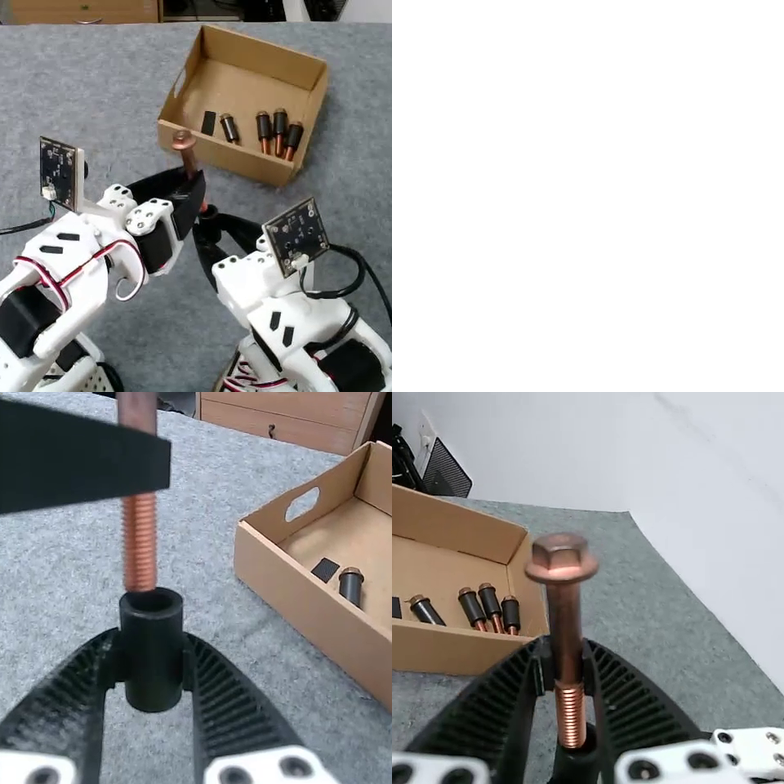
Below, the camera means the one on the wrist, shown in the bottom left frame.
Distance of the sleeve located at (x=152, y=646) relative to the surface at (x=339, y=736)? It comes to 21.1 cm.
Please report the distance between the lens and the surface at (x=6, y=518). Estimated at 45.2 cm.
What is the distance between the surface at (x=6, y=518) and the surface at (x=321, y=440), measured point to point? ~104.2 cm
